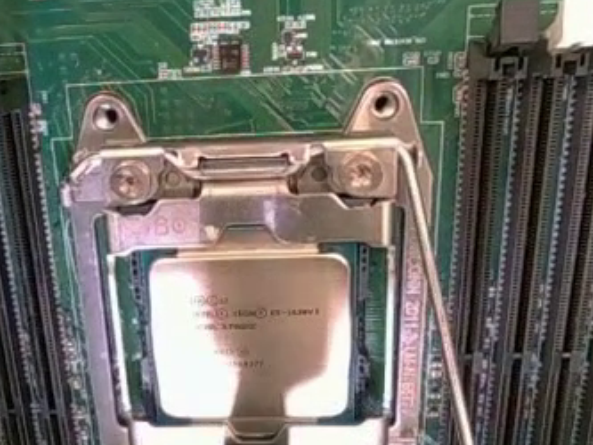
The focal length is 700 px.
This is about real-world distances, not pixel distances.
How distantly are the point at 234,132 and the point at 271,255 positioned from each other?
27mm

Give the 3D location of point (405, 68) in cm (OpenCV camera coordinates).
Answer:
(2.1, -3.0, 14.6)

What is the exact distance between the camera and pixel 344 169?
143mm

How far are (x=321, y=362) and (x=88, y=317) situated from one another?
0.176 feet

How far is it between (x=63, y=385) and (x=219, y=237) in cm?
5.6

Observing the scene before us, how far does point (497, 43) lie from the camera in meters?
0.127

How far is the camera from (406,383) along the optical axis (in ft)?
0.532

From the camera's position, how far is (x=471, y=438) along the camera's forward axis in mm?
165

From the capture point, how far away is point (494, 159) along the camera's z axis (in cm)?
14.9

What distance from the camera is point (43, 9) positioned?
0.139m

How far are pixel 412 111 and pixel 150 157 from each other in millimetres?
53

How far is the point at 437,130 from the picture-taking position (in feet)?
0.490

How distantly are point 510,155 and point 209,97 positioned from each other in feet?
0.202

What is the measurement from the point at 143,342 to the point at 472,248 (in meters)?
0.074

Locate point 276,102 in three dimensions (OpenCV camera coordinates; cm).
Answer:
(-0.4, -2.4, 14.7)

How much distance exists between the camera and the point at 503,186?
0.150 m

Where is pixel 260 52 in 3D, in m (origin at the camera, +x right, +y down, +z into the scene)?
(-0.007, -0.034, 0.144)

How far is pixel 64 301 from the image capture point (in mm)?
155
